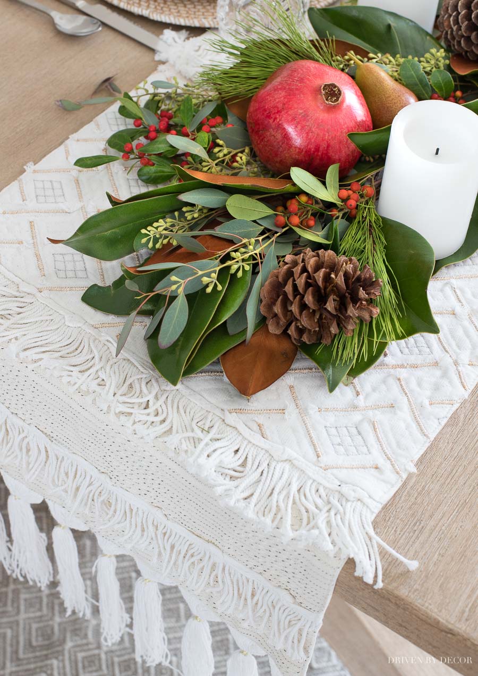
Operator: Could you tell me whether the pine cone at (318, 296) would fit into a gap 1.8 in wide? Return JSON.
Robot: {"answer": false}
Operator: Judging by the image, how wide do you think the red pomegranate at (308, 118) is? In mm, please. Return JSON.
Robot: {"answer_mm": 94}
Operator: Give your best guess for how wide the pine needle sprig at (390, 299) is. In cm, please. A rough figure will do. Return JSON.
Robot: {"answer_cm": 5}
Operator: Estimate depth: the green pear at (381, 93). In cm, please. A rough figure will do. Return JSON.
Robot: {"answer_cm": 80}
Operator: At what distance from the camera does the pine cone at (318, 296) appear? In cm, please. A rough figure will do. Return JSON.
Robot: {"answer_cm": 69}
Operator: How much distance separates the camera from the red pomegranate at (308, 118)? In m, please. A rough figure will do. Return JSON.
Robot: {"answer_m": 0.75}
